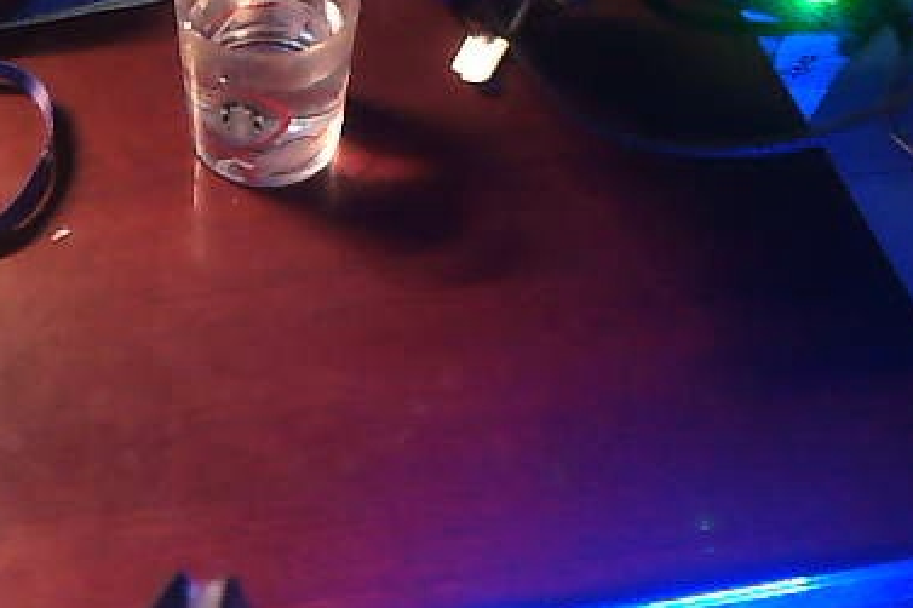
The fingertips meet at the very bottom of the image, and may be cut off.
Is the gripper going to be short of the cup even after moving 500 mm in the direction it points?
no
